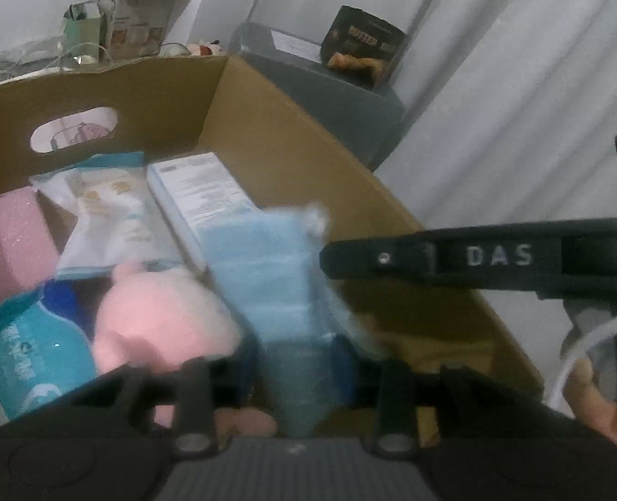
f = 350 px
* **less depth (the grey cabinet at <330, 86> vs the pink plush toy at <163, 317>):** The pink plush toy
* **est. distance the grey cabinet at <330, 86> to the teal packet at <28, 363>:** 92.9 cm
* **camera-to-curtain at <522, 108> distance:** 79.0 cm
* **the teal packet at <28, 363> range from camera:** 11.6 cm
